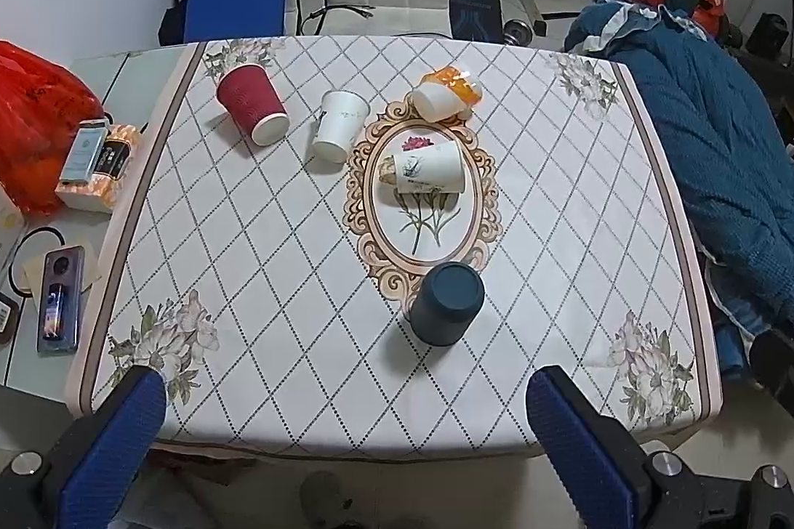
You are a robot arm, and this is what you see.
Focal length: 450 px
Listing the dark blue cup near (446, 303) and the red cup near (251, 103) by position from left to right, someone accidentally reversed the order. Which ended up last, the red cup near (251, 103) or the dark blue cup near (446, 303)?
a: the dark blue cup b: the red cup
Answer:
b
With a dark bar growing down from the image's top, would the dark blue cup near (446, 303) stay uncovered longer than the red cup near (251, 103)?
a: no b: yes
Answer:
b
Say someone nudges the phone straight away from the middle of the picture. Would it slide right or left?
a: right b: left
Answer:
b
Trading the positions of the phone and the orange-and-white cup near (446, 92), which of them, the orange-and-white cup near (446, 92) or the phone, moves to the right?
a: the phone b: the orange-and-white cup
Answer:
a
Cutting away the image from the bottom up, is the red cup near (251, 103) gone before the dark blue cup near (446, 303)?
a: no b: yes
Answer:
a
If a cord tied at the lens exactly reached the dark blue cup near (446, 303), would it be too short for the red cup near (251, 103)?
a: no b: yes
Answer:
b
